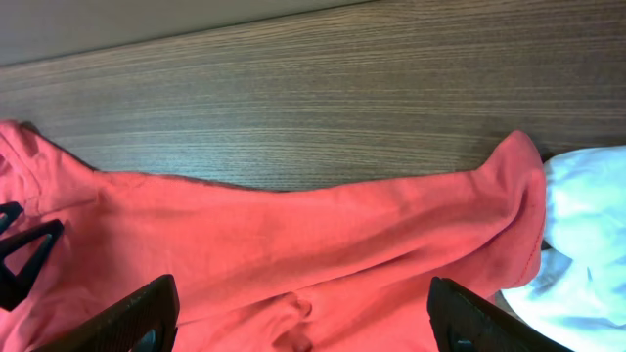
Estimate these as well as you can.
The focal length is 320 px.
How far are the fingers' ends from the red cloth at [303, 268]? The fingertips are 17.3 cm from the red cloth.
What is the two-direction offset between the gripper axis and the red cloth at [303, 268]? It's 0.6 cm to the left and 10.8 cm down in the gripper's frame.
